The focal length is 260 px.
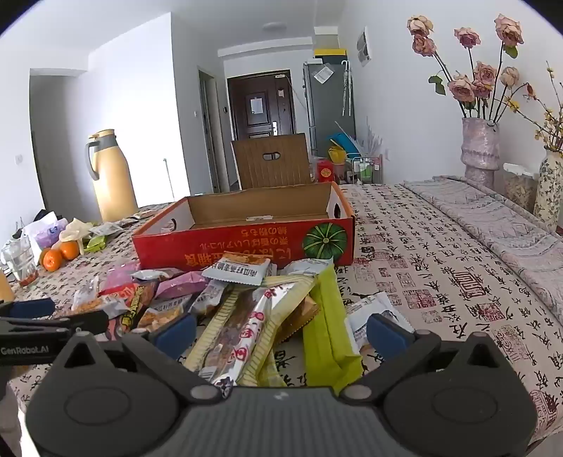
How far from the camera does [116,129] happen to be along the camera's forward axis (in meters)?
2.493

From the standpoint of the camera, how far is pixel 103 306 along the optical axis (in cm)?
22.4

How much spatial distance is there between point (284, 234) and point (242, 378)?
0.215m

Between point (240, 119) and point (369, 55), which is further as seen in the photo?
point (240, 119)

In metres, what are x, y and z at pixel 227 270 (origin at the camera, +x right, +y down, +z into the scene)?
(-0.059, 0.017, 0.274)

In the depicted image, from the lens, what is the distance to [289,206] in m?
0.554

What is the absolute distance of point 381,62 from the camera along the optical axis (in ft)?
4.877

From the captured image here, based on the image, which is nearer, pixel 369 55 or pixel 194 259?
pixel 194 259

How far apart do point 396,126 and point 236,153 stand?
1123 mm

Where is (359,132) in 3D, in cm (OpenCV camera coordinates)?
(86.6, -137.3, 264.1)

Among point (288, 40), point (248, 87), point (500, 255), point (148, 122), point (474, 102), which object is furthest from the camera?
point (248, 87)

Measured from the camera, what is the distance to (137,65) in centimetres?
213.3

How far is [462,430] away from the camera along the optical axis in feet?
0.113

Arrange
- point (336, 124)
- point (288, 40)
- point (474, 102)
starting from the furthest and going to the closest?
point (288, 40), point (336, 124), point (474, 102)

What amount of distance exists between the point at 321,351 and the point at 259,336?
4.7 centimetres

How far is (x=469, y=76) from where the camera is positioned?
614 mm

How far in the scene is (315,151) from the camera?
119.28 inches

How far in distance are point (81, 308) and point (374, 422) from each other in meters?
0.321

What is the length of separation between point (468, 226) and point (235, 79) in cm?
499.9

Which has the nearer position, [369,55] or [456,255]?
[456,255]

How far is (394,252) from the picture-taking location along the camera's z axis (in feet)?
1.232

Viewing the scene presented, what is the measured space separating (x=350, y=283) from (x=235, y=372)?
204mm

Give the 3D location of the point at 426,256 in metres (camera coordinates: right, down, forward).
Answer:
(0.217, 0.003, 0.353)
